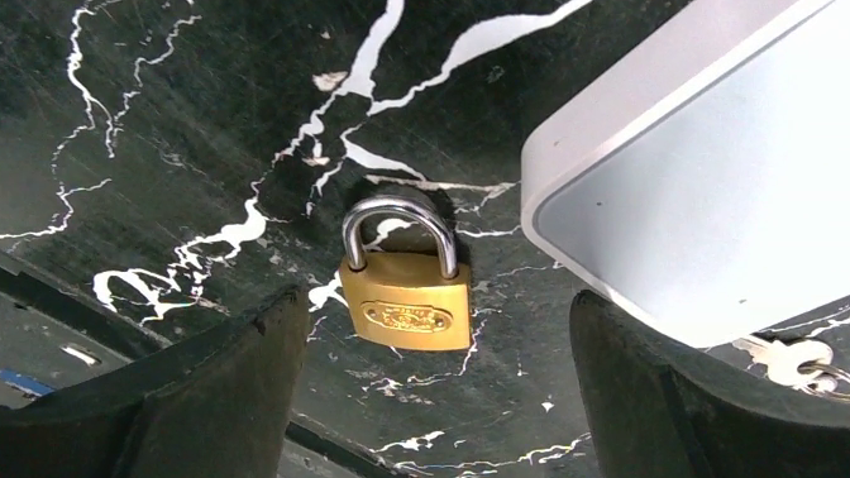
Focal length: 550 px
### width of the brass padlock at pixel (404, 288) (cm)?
About 3.7 cm.

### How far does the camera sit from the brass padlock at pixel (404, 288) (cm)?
About 15.1 cm.

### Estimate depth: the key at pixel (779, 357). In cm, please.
About 17.0 cm.

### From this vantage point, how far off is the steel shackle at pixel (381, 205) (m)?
About 0.141 m.

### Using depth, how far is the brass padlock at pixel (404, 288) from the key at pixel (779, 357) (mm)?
About 120 mm.

